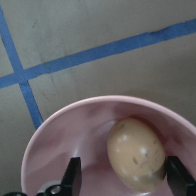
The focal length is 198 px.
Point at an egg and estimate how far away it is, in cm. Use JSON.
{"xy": [137, 154], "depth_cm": 13.7}
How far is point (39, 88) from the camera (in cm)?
18.2
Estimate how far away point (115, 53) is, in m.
0.162
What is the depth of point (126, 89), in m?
0.166
